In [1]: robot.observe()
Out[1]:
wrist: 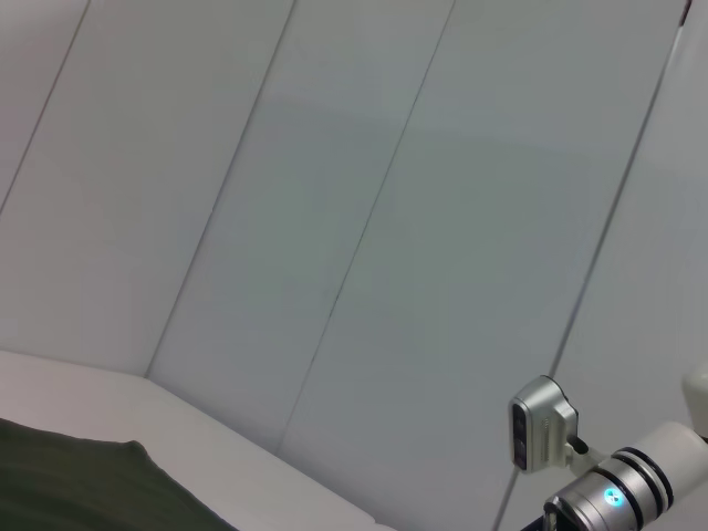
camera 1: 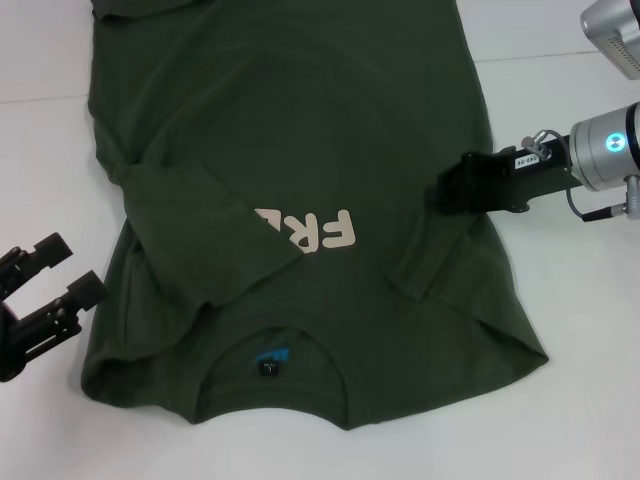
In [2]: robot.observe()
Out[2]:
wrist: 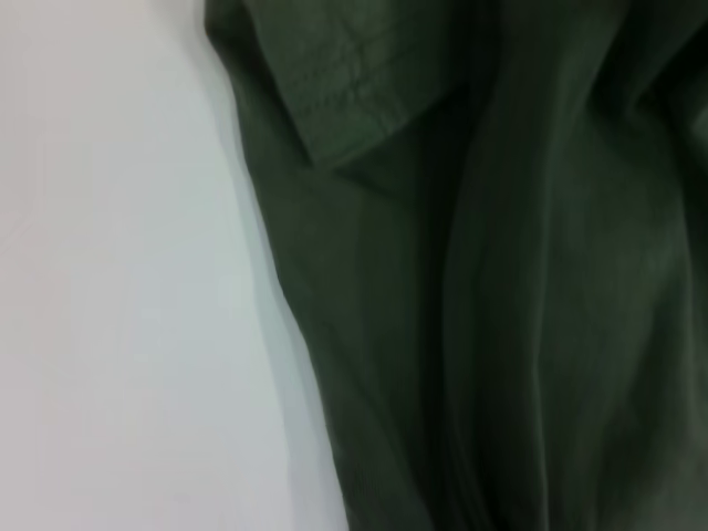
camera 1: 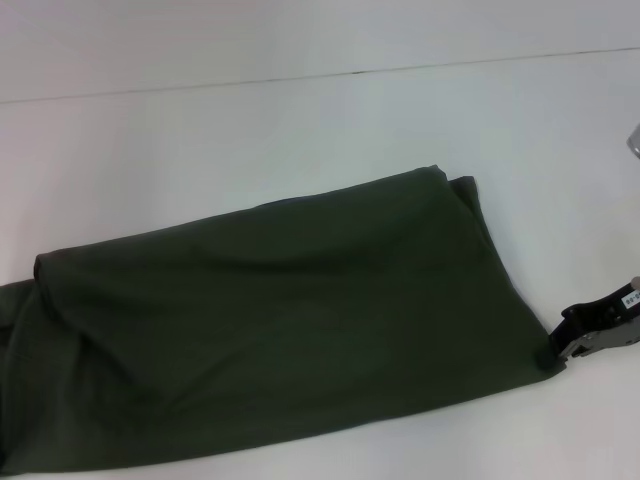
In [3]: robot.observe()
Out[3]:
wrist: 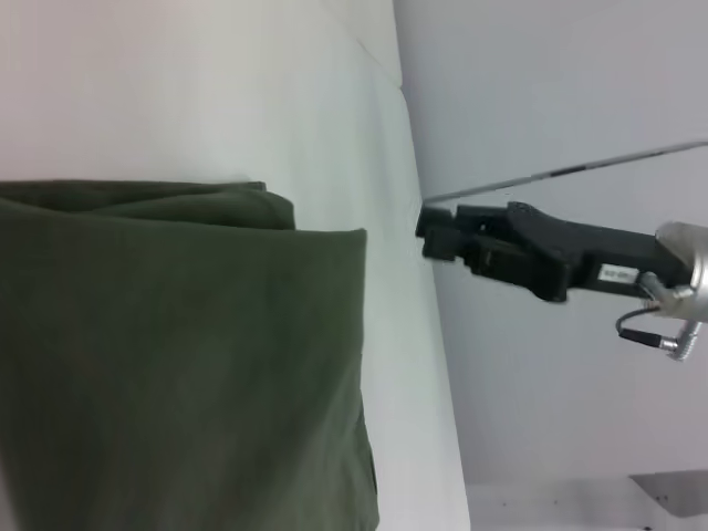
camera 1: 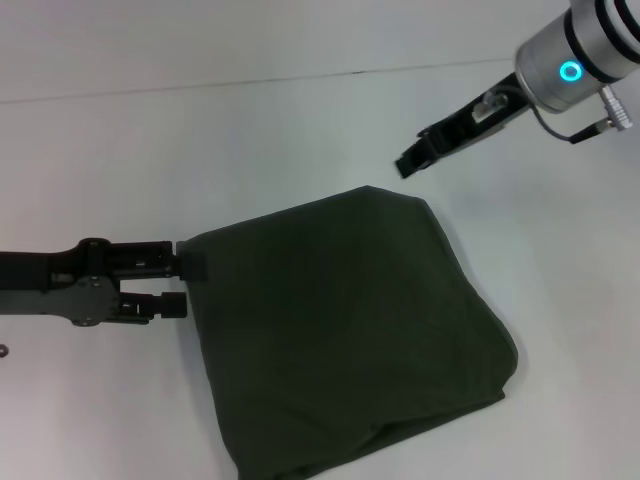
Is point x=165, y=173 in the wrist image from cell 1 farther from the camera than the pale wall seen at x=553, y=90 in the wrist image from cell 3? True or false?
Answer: True
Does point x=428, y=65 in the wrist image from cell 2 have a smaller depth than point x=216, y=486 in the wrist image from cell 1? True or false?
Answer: True
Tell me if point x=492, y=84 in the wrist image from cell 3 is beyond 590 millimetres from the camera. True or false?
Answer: True
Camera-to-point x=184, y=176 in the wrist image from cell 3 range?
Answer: 345 millimetres
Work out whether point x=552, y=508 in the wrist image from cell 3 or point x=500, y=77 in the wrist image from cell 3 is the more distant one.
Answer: Point x=552, y=508 in the wrist image from cell 3
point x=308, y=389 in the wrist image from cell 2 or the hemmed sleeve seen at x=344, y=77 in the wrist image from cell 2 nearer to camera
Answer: The hemmed sleeve seen at x=344, y=77 in the wrist image from cell 2
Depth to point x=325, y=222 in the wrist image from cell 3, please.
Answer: 525 millimetres
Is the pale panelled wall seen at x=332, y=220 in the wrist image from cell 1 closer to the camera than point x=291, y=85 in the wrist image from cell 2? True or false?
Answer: False
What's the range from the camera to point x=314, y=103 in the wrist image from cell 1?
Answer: 1240 millimetres
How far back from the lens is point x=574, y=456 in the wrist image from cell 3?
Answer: 817 millimetres
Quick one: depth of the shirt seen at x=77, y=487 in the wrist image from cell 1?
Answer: 631 millimetres
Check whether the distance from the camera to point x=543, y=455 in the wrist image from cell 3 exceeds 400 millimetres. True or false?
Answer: True
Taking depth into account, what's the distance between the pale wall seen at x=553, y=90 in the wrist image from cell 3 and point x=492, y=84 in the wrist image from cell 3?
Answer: 73 millimetres
